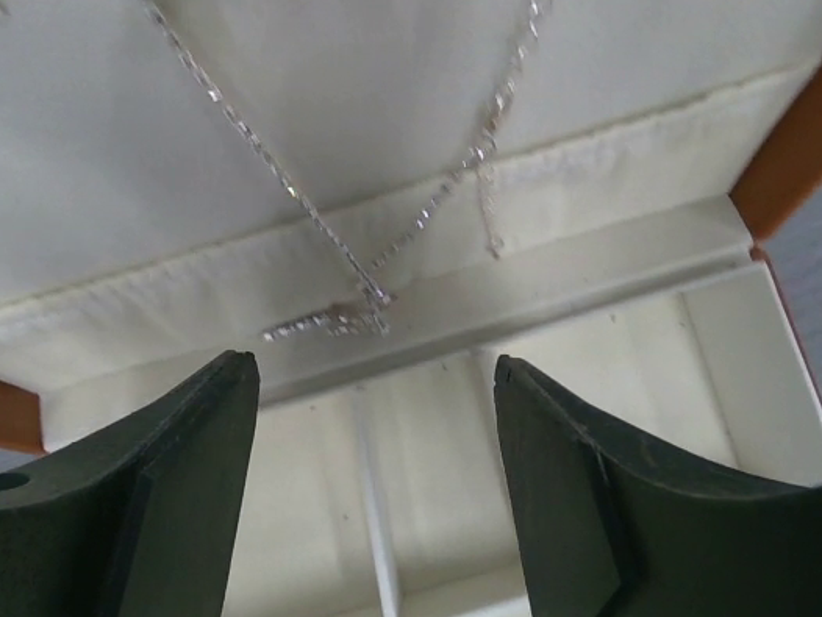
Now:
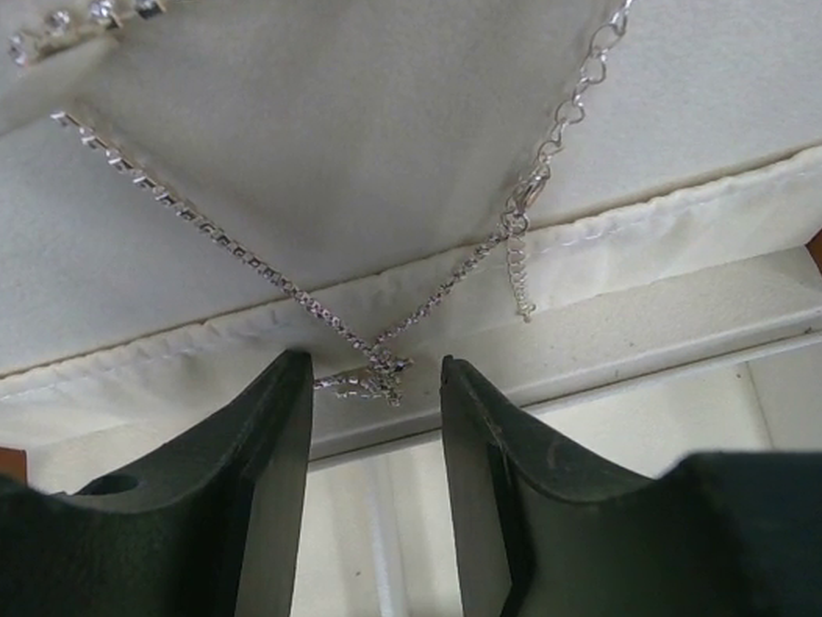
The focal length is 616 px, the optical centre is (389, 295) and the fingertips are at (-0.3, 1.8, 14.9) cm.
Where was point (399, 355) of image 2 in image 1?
[386, 289]
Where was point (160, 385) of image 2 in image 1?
[177, 312]
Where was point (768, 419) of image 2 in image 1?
[701, 342]
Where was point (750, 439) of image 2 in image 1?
[688, 360]
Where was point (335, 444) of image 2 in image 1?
[327, 376]
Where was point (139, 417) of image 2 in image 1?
[151, 356]
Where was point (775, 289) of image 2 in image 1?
[703, 229]
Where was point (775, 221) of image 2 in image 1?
[698, 162]
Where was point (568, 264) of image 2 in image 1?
[529, 196]
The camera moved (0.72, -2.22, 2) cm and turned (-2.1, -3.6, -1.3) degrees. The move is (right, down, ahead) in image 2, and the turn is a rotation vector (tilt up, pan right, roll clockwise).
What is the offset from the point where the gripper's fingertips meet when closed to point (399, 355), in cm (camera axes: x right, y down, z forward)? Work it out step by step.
Match in image 1: (386, 289)
Lens distortion: small
Without the rotation = (386, 289) rotated by (2.1, 3.6, 1.3) degrees = (425, 267)
Parallax in y = 267 - 355 = -88 px
Pixels from centre = 267 - 295 = -28 px
Depth = (focal length * move down - pixels from centre * move ahead) / parallax = (616 * (-2.22) - (-28) * 2) / (-88) = (-1367.52 - (-56)) / (-88) = -1311.52 / (-88) = 14.9 cm
Right of the camera = (x - centre x) * depth / focal length = (399 - 389) * 14.9 / 616 = 0.2 cm
Down from the camera = (y - centre y) * depth / focal length = (355 - 295) * 14.9 / 616 = 1.5 cm
From the fingertips = (right, down, depth) - fingertips = (0.2, 1.5, 14.9) - (-0.3, 1.8, 14.9) = (0.5, -0.3, 0.0) cm
Would closing now pinch that exact spot? yes
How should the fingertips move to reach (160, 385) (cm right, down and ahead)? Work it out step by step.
Match in image 1: (177, 312)
Lens distortion: small
Without the rotation = (177, 312) rotated by (2.1, 3.6, 1.3) degrees = (219, 285)
Parallax in y = 285 - 385 = -100 px
Pixels from centre = 285 - 295 = -10 px
Depth = (focal length * move down - pixels from centre * move ahead) / parallax = (616 * (-2.22) - (-10) * 2) / (-100) = (-1367.52 - (-20)) / (-100) = -1347.52 / (-100) = 13.5 cm
Right of the camera = (x - centre x) * depth / focal length = (160 - 389) * 13.5 / 616 = -5.0 cm
Down from the camera = (y - centre y) * depth / focal length = (385 - 295) * 13.5 / 616 = 2.0 cm
From the fingertips = (right, down, depth) - fingertips = (-5.0, 2.0, 13.5) - (-0.3, 1.8, 14.9) = (-4.7, 0.2, -1.4) cm
Would closing now pinch that exact spot? maybe
